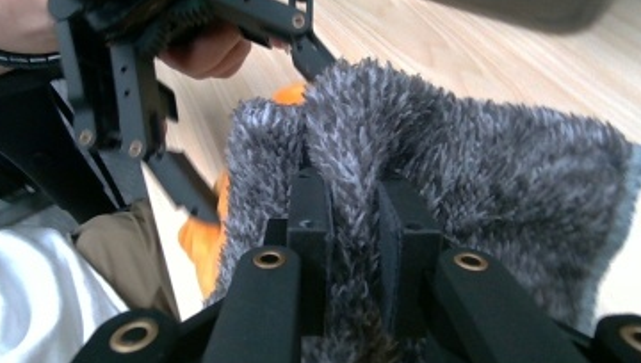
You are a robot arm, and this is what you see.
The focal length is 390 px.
### What is the depth value of the spot at pixel <209, 209>?
~6.1 inches

### So how far away from us is the spot at pixel <536, 31> in this picture?
~11.6 inches

### Say the depth of the grey fuzzy cloth located at <465, 161>.
~3.6 inches

### Is it the case that the spot at pixel <634, 84> is closer to the camera than the spot at pixel <399, 353>?
No

### What distance separates the spot at pixel <50, 299> from the camera?
~11.2 inches

### Camera-to-spot at pixel <16, 114> range?
~14.6 inches

### Please estimate how far the grey fuzzy cloth located at <465, 161> lies from the spot at pixel <16, 114>.
~17.4 inches

### I'd like the distance from the camera to the spot at pixel <531, 264>.
~3.7 inches

